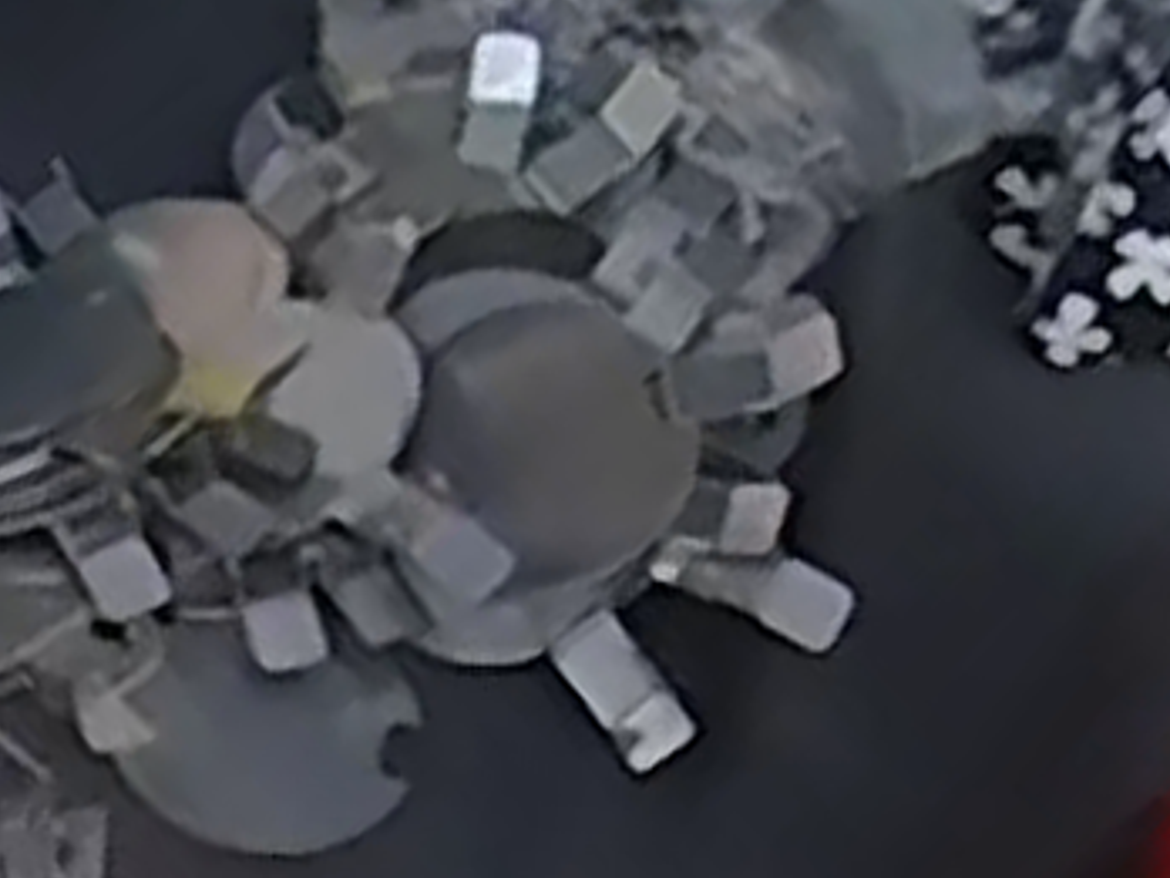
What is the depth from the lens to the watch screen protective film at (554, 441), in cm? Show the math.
Edges: (457, 332), (658, 542)
Real size parallel to the image plane ~ 5.5 cm
Size in the image = sqrt((658 - 457)**2 + (542 - 332)**2) = 291 px
Focal length ~ 2600 px
Depth = focal length * real size / size in the image = 2600 * 5.5 / 291 = 49.1 cm
